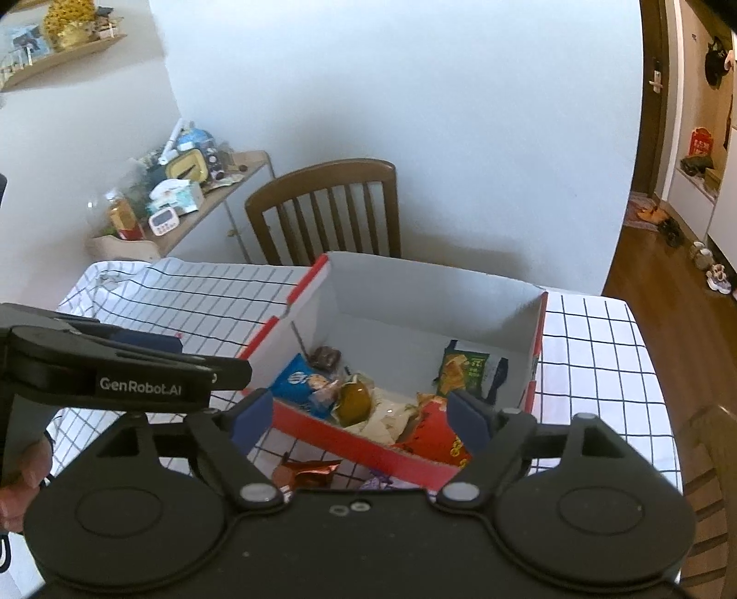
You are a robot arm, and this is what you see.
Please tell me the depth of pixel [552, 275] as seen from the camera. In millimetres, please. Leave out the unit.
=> 1185
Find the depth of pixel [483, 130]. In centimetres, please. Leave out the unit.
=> 89.4
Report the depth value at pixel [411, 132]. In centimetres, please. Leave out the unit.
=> 96.3
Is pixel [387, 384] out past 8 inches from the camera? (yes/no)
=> Yes
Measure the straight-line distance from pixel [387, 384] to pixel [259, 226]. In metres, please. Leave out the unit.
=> 0.715
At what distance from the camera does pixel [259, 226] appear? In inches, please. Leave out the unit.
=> 37.3
